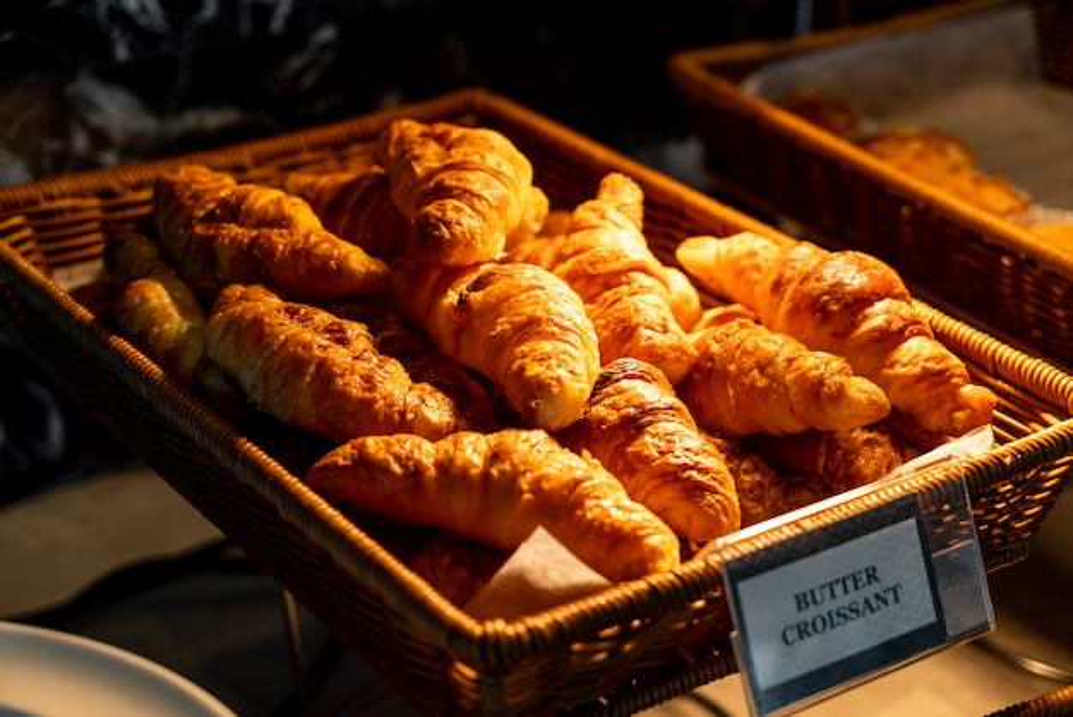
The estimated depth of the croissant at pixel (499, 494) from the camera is 73.8cm.
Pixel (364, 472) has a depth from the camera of 75.2cm.
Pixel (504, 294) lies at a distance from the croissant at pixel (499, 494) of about 11.0cm.
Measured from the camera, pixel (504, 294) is 81.9cm away.
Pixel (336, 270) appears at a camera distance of 86.7cm.
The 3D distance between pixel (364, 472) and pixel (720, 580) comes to 13.8cm.
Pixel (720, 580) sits 70.6cm from the camera.
